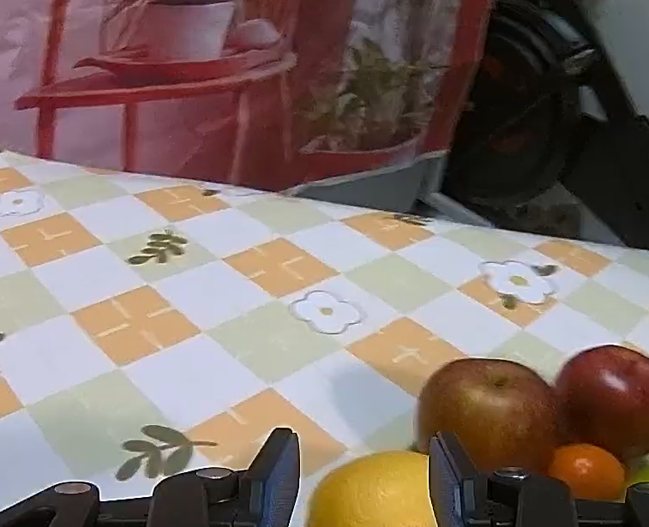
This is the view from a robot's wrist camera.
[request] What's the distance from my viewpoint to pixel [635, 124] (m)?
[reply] 1.10
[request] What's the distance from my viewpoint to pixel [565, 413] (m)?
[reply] 0.29
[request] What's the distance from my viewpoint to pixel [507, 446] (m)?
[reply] 0.25
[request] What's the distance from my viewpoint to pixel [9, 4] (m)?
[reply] 0.63
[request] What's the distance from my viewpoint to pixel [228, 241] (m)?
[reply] 0.44
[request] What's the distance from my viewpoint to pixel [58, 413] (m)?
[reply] 0.29
